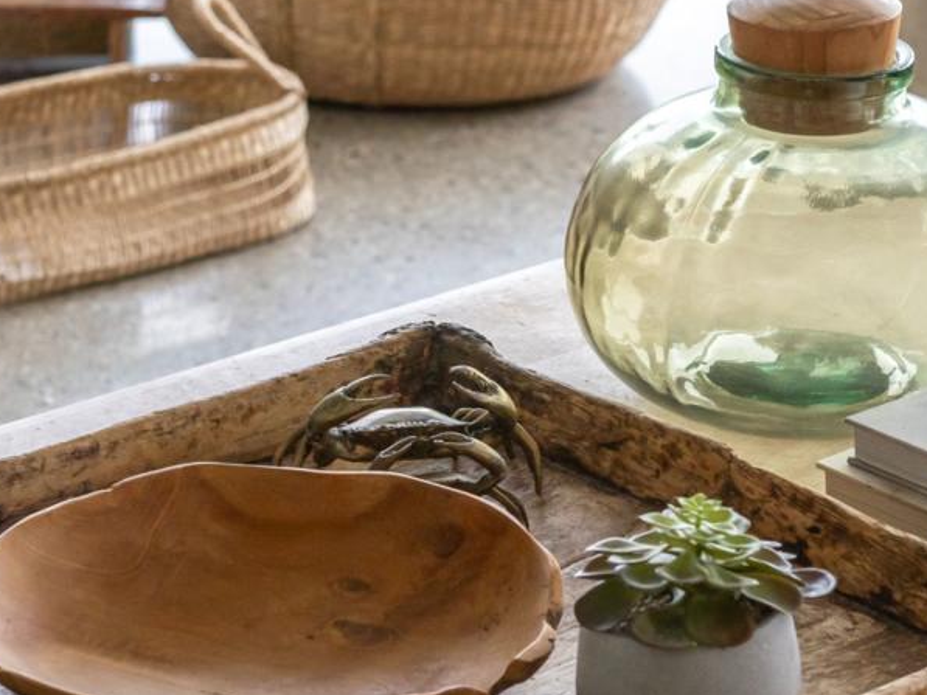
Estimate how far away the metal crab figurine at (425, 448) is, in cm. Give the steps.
Edge pixels: (294, 431), (541, 493)
Real span ~ 14.4 cm
Apparent span = sqrt((541 - 294)**2 + (493 - 431)**2) = 255 px
Focal length ~ 4240 px
Distance from the camera = focal length * real span / apparent span = 4240 * 14.4 / 255 = 239.4 cm
